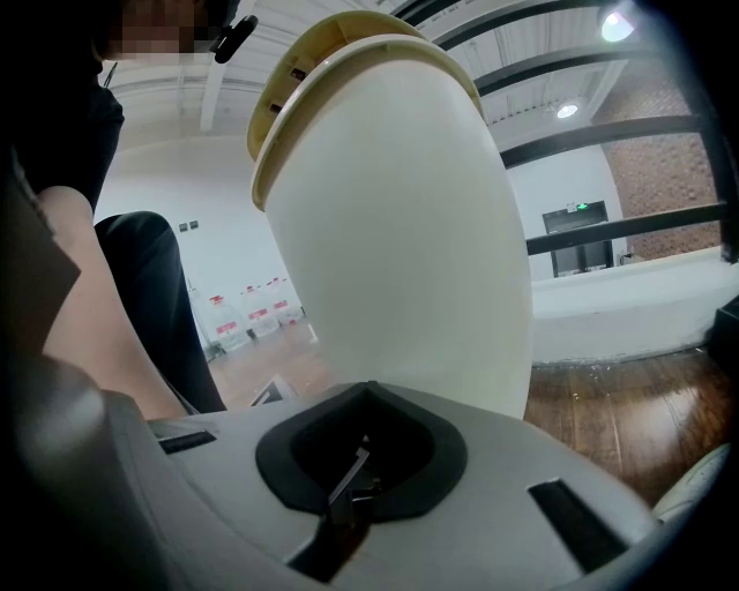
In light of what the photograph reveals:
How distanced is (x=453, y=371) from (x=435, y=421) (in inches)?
2.09

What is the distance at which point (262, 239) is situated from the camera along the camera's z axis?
2.082 metres

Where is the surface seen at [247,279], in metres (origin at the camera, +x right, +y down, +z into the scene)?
(-1.507, -0.170, 1.923)

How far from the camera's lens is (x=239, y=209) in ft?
6.250

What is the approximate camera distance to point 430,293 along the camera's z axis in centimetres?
10.4

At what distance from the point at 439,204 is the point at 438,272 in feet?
0.127

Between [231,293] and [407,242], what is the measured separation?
2378 millimetres

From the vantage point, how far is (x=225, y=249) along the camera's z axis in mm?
1785

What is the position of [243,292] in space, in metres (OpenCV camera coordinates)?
(-1.540, -0.011, 1.876)

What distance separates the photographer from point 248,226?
197.7 centimetres

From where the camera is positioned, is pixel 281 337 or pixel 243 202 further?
pixel 243 202

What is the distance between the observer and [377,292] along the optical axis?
0.379ft

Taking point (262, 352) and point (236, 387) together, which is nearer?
point (236, 387)

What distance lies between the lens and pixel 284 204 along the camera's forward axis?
138mm

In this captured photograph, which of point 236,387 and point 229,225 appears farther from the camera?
point 229,225

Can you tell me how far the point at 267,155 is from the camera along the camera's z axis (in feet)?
0.357

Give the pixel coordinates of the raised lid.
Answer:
(335, 40)

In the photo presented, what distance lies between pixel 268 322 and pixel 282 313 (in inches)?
8.41
